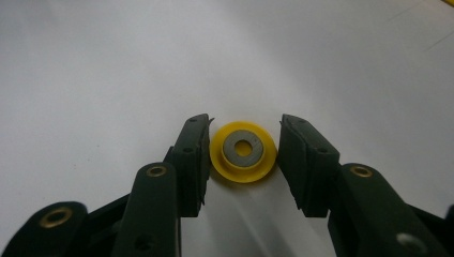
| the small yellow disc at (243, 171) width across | 26 millimetres |
